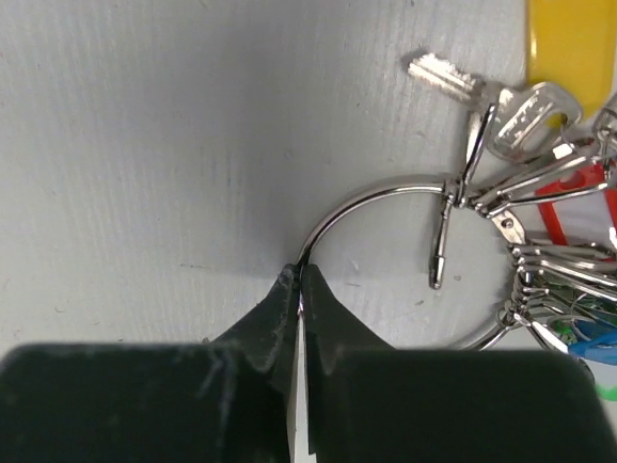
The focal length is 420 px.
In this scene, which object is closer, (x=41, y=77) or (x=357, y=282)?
(x=41, y=77)

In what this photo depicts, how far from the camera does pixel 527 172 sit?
0.13 meters

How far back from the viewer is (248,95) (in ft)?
0.40

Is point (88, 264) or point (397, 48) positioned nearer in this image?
point (397, 48)

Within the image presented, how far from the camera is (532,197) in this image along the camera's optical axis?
5.28 inches

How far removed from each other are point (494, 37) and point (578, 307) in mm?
100

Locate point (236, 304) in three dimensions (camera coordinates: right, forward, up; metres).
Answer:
(-0.028, 0.160, -0.028)

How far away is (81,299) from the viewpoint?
160 millimetres

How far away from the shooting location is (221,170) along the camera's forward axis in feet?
0.44

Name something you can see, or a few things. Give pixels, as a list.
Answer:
- keyring (390, 187)

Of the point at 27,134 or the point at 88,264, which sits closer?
the point at 27,134

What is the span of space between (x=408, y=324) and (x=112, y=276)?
0.12 m

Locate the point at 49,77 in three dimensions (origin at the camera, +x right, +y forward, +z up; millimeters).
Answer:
(-76, 120, 45)

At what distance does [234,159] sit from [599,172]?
0.375 ft

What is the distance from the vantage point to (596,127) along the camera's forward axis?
0.407 feet

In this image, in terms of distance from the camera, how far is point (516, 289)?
0.15 m

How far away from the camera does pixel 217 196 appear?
0.453ft

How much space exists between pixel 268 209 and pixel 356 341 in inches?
2.73
